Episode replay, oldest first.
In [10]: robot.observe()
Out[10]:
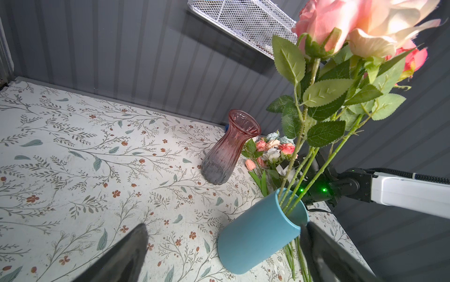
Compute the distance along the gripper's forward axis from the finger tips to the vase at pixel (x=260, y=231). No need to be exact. About 12 cm along the axis.
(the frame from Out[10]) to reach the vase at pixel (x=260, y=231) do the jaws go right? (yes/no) Yes.
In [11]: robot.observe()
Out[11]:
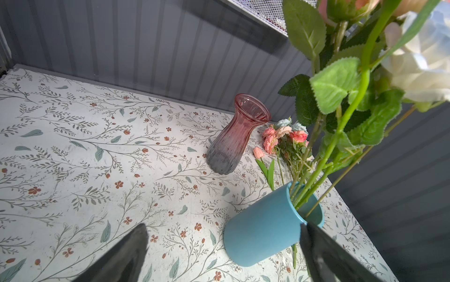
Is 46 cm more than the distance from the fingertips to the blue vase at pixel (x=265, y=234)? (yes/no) Yes.
